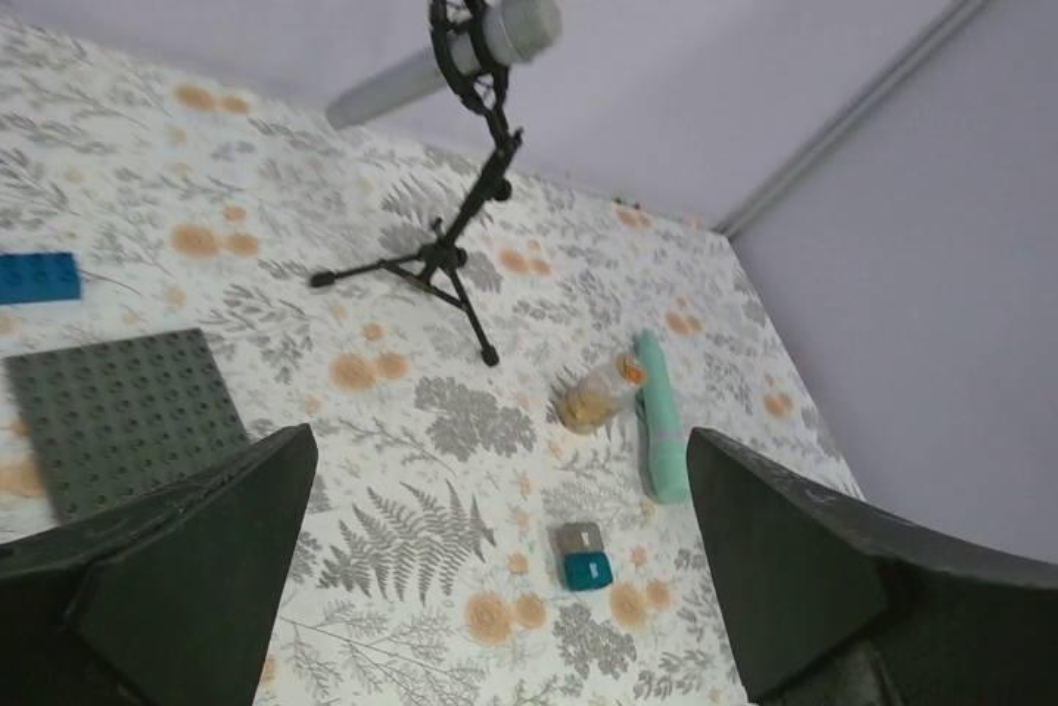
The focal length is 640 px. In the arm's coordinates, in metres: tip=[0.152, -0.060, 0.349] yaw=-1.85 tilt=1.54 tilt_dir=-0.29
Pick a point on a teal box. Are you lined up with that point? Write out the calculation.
Teal box: pixel (585, 566)
Going straight down, the gripper lands at: (232, 693)
Error right in the image ≈ 0.258 m
Error up in the image ≈ 0.122 m
Image right, in the arm's axes = (cos(yaw), sin(yaw)) = (cos(-1.85), sin(-1.85)) = (-0.276, -0.961)
Image up, in the arm's axes = (-sin(yaw), cos(yaw)) = (0.961, -0.276)
Move = error right × image right + error up × image up = 0.258 × (-0.276, -0.961) + 0.122 × (0.961, -0.276) = (0.046, -0.282) m
Goal = tip + move = (0.152, -0.060) + (0.046, -0.282) = (0.198, -0.342) m
Distance to move = √(0.046² + (-0.282)²) = 0.286 m
Lined up (within 0.02 m)? 0.286 ≥ 0.02, so no
